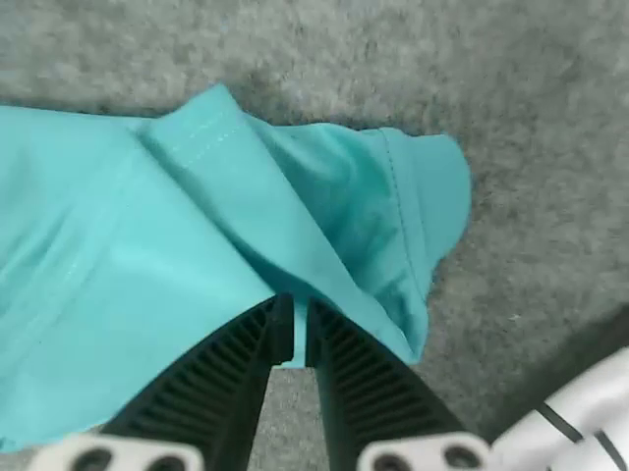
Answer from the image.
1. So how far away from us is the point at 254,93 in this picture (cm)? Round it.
It's 18 cm away.
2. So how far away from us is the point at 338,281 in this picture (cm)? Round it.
It's 15 cm away.
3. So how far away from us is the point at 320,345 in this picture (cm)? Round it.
It's 11 cm away.
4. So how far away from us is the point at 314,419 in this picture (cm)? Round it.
It's 20 cm away.
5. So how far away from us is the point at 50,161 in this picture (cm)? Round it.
It's 16 cm away.
